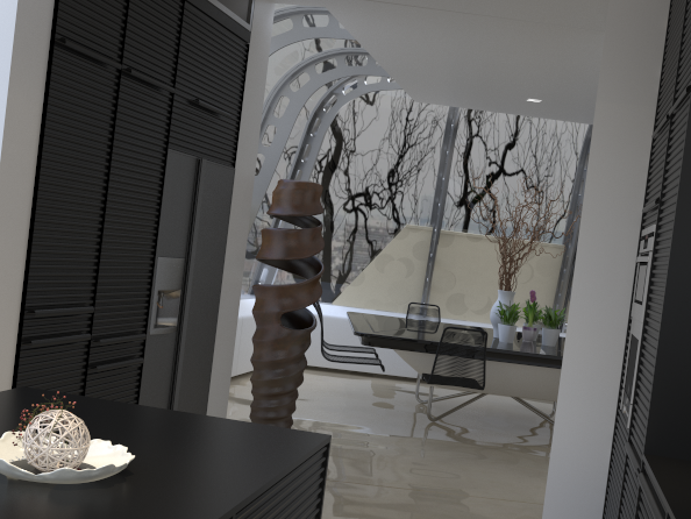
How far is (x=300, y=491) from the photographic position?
279 cm

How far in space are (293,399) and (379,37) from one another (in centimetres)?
260

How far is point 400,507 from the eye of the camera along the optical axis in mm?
5755

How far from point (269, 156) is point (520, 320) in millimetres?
3860

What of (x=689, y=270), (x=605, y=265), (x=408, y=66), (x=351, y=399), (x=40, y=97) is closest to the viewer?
(x=689, y=270)

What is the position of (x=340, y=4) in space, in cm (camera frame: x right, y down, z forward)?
(-3, -158, 642)

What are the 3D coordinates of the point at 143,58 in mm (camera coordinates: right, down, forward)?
(-940, -934, 4845)

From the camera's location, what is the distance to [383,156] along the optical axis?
11.5 metres

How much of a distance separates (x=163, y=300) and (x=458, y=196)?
21.4 ft

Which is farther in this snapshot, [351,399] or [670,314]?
[351,399]

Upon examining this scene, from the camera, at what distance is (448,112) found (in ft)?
36.8

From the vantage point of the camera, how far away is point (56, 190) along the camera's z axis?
4198 mm

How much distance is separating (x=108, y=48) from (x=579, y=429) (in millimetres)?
2753

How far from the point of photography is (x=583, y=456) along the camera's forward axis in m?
4.82

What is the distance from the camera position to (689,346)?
3383mm

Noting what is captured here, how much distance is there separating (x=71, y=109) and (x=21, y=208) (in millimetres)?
510

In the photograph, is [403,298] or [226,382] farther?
[403,298]

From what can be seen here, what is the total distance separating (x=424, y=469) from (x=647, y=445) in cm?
358

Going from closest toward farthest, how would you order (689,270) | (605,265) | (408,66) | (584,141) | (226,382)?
(689,270) < (605,265) < (226,382) < (408,66) < (584,141)

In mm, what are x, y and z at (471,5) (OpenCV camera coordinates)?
(736, -1479, 6036)

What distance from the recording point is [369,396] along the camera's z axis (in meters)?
10.00

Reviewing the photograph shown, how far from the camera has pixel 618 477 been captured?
14.3 feet

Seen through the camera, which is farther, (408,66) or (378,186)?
(378,186)
